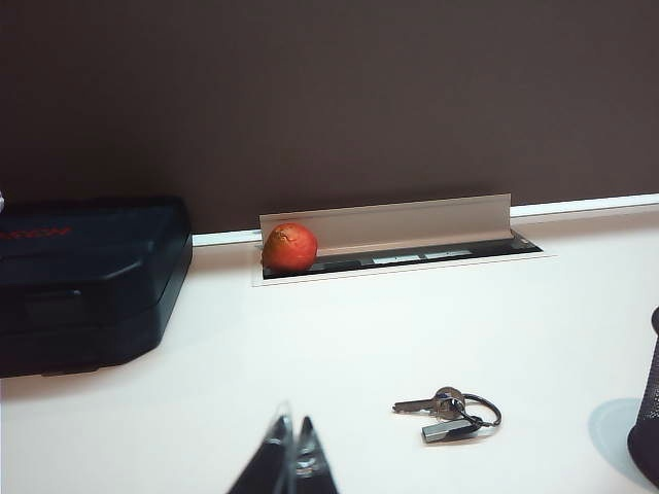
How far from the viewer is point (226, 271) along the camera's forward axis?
61.8 cm

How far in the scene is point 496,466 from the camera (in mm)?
307

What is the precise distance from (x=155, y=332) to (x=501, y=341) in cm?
33.0

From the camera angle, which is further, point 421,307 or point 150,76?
point 150,76

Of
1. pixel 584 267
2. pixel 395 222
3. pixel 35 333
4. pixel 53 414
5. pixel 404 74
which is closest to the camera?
pixel 53 414

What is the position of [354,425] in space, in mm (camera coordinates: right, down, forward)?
(12, 131, 347)

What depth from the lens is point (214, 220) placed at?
0.68 meters

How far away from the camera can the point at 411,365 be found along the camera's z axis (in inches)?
16.22

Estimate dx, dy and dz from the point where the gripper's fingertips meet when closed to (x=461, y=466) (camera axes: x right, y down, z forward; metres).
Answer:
(0.090, 0.106, 0.214)

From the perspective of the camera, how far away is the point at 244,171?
2.156 feet

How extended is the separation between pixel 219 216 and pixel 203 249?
5.8cm

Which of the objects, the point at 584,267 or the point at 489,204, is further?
the point at 489,204

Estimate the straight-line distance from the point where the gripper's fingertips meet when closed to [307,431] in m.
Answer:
0.27

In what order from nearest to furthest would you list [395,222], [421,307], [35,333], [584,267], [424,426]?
[424,426]
[35,333]
[421,307]
[584,267]
[395,222]

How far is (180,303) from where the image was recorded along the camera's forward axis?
54.2cm

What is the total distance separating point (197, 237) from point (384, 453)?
468 mm

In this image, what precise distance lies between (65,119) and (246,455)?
50.0cm

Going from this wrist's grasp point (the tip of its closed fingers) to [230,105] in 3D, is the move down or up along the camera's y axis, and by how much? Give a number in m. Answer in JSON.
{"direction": "up", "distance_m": 0.227}

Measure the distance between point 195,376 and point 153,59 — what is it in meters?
0.40

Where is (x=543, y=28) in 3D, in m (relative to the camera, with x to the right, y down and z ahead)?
(0.277, -0.298, 0.636)

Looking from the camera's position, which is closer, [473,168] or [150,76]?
[150,76]

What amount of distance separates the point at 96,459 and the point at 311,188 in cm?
44.4

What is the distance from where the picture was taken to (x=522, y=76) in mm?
659

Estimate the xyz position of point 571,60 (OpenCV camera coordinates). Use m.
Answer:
(0.328, -0.265, 0.660)

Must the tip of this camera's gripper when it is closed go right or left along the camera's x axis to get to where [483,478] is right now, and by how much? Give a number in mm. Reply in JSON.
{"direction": "right", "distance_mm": 101}

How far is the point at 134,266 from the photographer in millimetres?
424

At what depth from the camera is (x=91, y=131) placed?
23.96 inches
